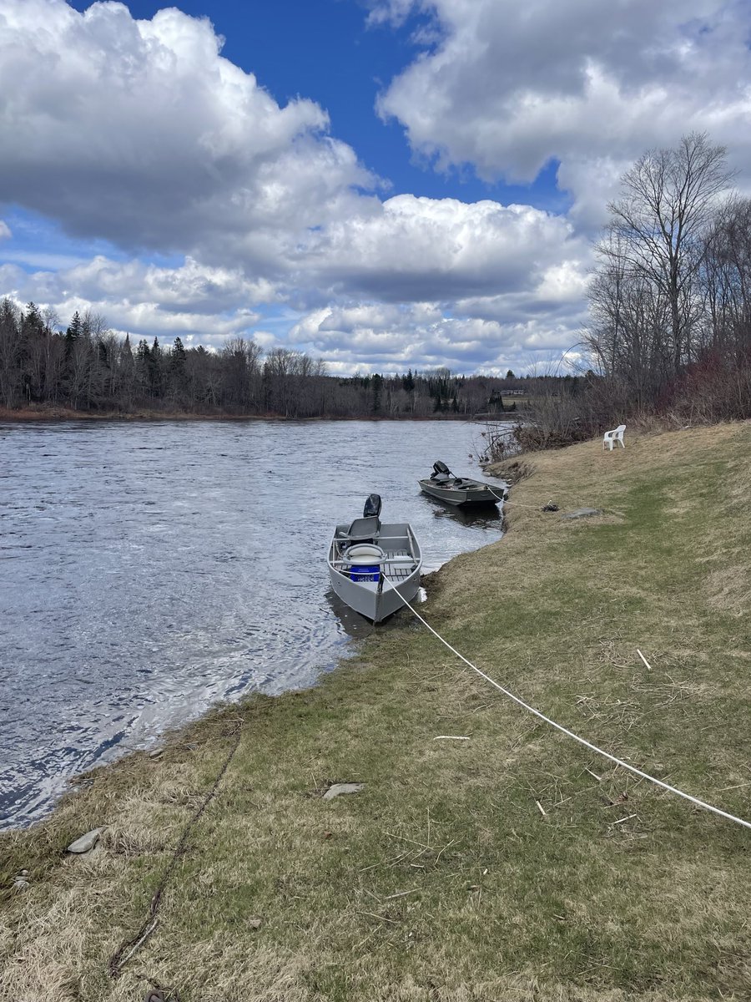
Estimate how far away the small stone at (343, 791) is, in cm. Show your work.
Opposite edges: (322, 796), (364, 784)
Physical size ≈ 37.2 cm
Size in the image = sqrt((364 - 322)^2 + (796 - 784)^2) = 44 px
Focal length ≈ 600 px
Distance = focal length * physical size / size in the image = 600 * 37.2 / 44 = 507.3 cm
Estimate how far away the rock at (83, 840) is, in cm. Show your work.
Opposite edges: (66, 852), (103, 828)
Physical size ≈ 33.9 cm
Size in the image = sqrt((103 - 66)^2 + (852 - 828)^2) = 44 px
Distance = focal length * physical size / size in the image = 600 * 33.9 / 44 = 462.3 cm
